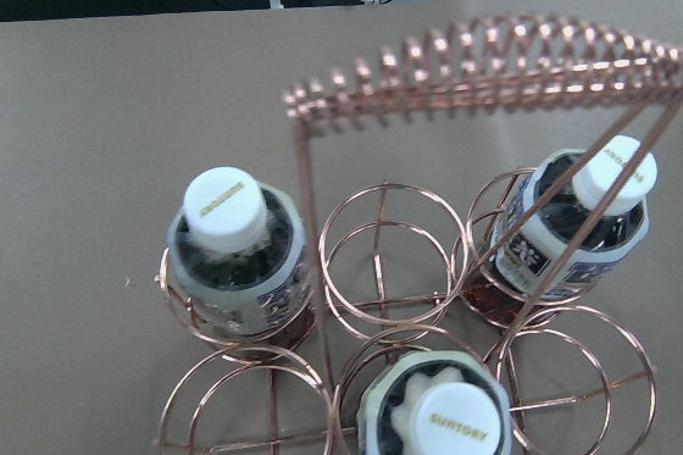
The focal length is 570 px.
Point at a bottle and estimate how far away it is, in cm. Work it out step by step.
Pixel: (236, 237)
Opposite edges: (169, 264), (304, 251)
Apparent size = sqrt((304 - 169)**2 + (264 - 251)**2) = 136 px
Real size ~ 5.9 cm
Distance from the camera = focal length * real size / apparent size = 570 * 5.9 / 136 = 24.7 cm
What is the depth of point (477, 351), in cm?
42.1
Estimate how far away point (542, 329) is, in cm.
42.4
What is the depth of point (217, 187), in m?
0.22
